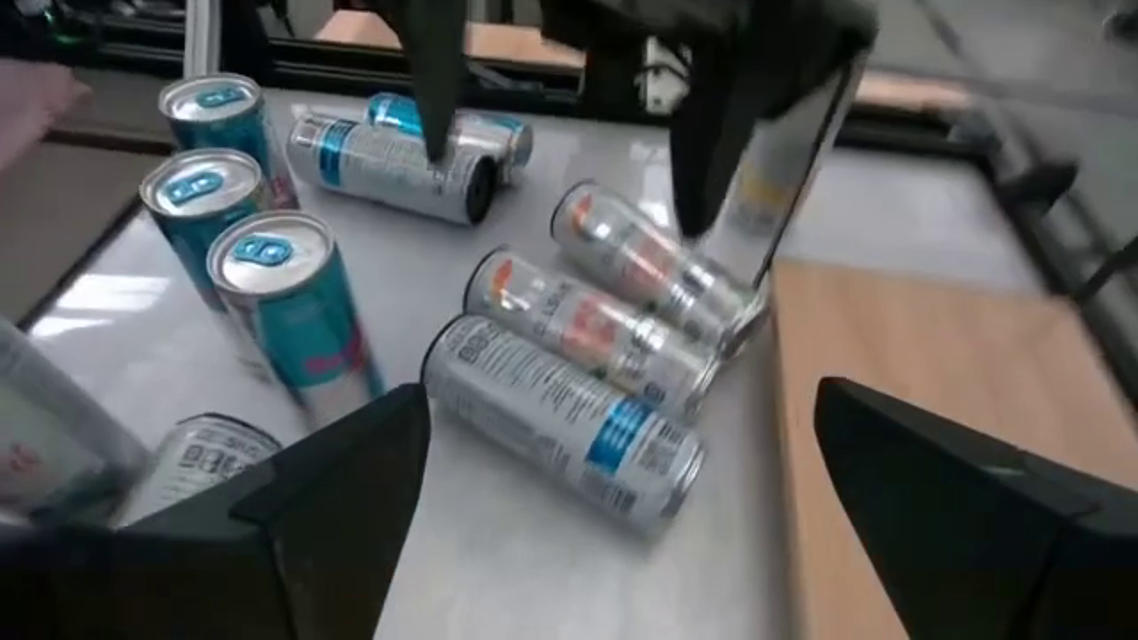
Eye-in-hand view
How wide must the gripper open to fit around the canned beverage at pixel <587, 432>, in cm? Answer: About 5.4 cm.
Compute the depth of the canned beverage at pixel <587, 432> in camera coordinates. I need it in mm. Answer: About 290 mm.
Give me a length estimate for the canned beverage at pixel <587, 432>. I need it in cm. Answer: About 15.5 cm.
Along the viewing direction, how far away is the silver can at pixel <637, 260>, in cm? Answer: About 38.0 cm.
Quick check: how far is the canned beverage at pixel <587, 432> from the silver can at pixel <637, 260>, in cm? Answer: About 13.6 cm.
